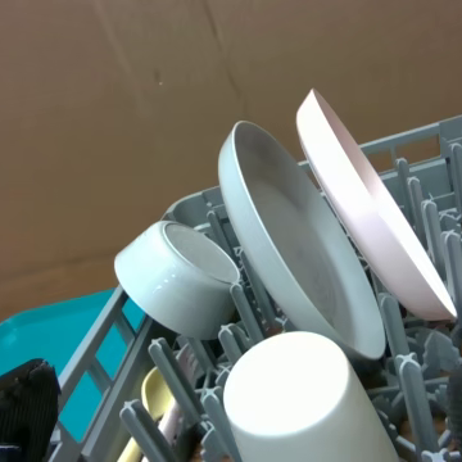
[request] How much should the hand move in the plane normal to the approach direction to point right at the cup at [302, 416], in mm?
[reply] right: 19 mm, down: 57 mm
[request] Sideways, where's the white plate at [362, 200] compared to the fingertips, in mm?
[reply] right: 58 mm
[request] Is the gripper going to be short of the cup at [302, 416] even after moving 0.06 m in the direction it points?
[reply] no
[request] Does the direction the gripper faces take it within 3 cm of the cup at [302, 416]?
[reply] no
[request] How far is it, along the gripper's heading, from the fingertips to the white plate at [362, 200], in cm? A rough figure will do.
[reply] roughly 13 cm
